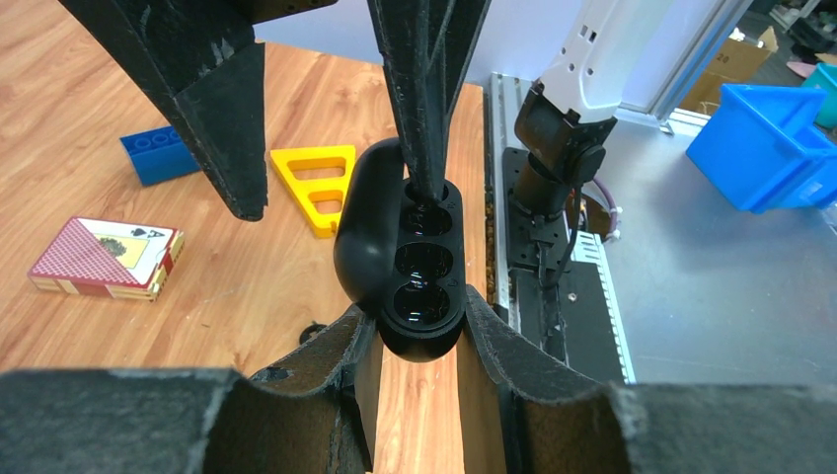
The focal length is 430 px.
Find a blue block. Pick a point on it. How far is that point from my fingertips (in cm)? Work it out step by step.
Where the fingertips would meet: at (422, 291), depth ≈ 14.9 cm
Blue block: at (158, 152), depth ≈ 41.3 cm
Ahead = object depth - fingertip depth = 41.3 - 14.9 = 26.4 cm
Right of the fingertips ≈ -26.0 cm
Down from the fingertips ≈ -10.4 cm
Straight-line distance = sqrt(ahead^2 + right^2 + down^2) = sqrt(26.4^2 + (-26.0)^2 + (-10.4)^2) = 38.5 cm
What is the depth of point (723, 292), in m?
0.488
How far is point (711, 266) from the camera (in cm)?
51.4
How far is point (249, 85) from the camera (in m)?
0.153
